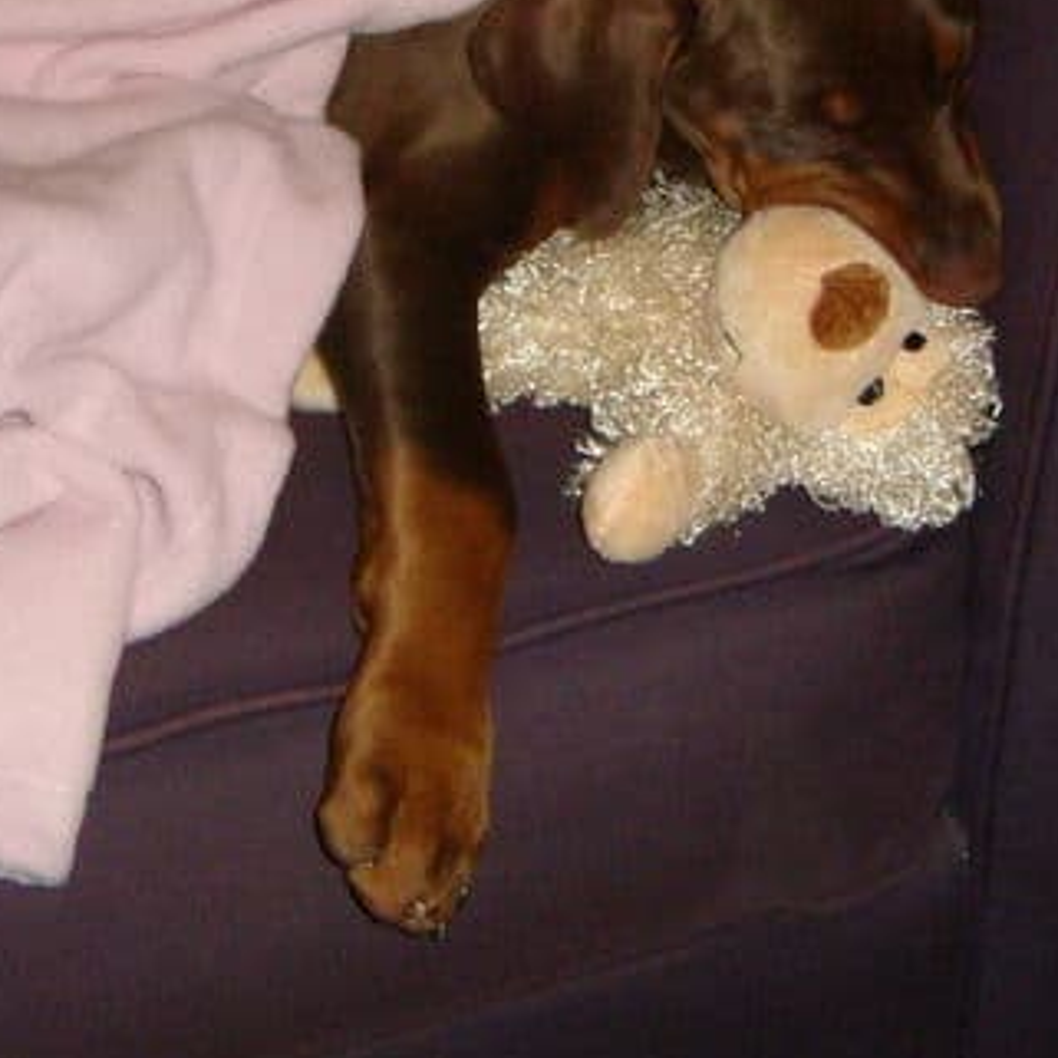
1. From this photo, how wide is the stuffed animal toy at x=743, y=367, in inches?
4.6 inches
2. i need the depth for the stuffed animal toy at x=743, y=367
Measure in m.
1.116 metres
